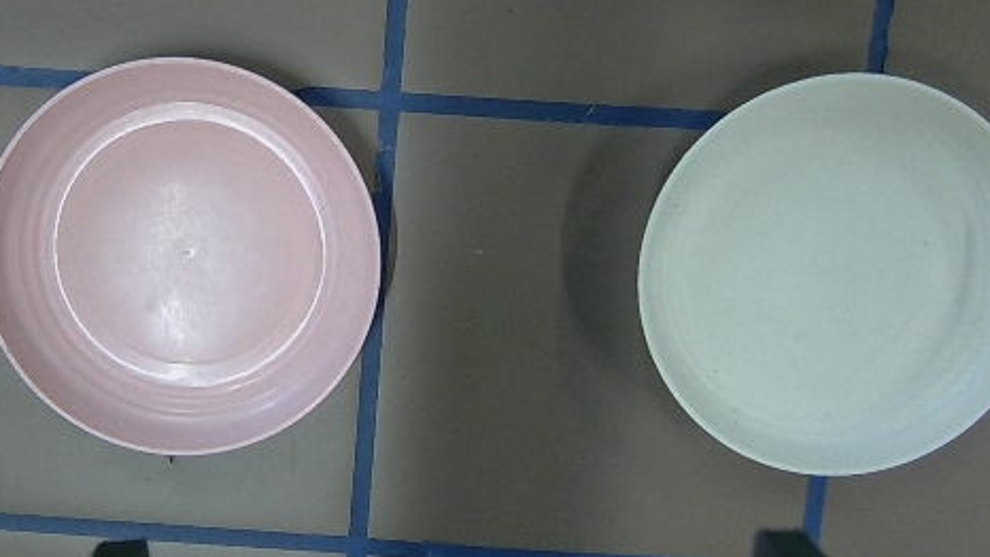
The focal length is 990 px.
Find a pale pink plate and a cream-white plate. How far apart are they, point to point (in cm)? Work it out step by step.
Pale pink plate: pixel (188, 256), depth ≈ 51.4 cm
Cream-white plate: pixel (844, 275), depth ≈ 50.5 cm
Offset across the image ≈ 33.8 cm
Depth offset = 51.4 - 50.5 = 0.9 cm
Straight-line distance = √(offset across the image² + depth offset²) = √(33.8² + 0.9²) = 33.8 cm
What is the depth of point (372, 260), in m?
0.499
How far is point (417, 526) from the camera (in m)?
0.534
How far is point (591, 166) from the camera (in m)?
0.507
